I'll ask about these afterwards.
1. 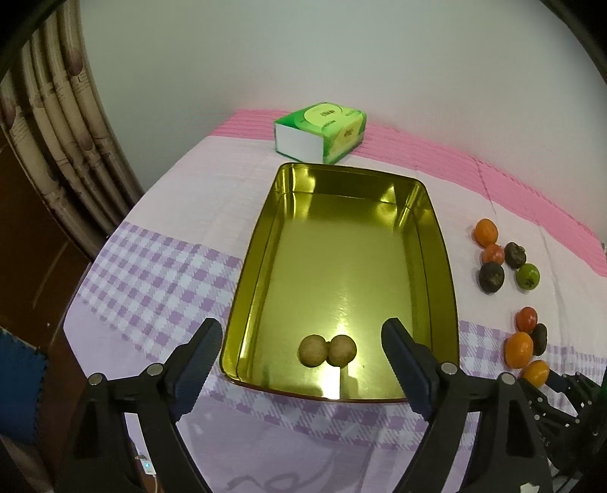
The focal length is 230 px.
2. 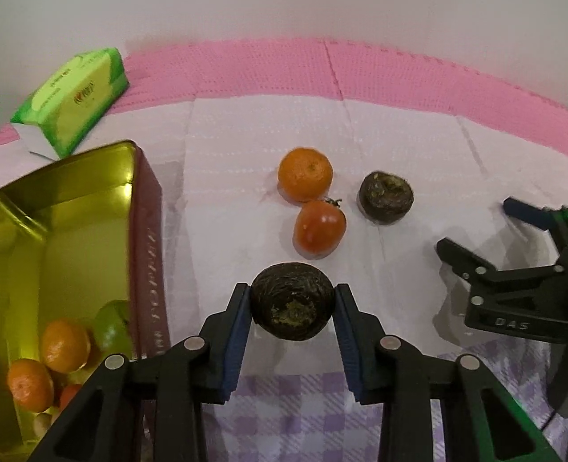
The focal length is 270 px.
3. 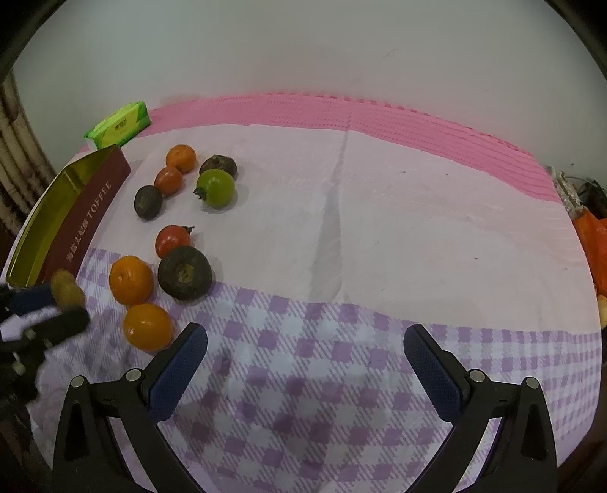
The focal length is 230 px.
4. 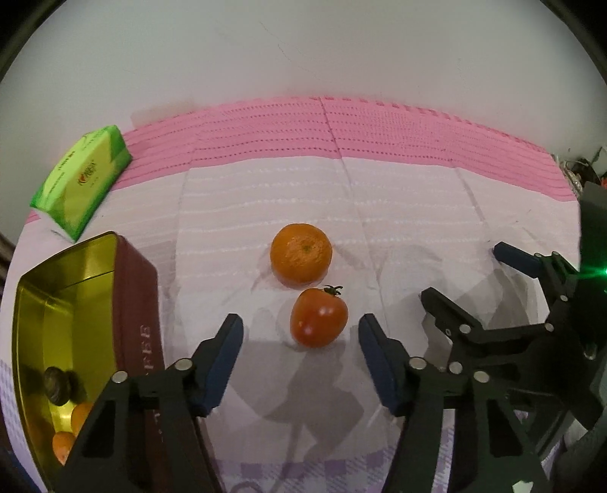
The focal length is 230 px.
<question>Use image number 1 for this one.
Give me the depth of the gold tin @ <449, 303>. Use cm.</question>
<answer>16.5</answer>
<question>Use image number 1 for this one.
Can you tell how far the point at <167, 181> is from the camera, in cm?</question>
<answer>32.9</answer>
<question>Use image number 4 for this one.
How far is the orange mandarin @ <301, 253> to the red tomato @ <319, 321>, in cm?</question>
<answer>4.1</answer>
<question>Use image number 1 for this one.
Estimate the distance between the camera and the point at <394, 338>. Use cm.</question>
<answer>9.3</answer>
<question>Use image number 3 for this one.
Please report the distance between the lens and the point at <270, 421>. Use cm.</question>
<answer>11.9</answer>
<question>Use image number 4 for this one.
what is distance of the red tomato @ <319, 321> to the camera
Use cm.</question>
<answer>12.0</answer>
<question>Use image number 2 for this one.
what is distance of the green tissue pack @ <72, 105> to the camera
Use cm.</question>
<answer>19.8</answer>
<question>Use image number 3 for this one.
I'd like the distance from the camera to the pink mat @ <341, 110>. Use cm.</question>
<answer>33.5</answer>
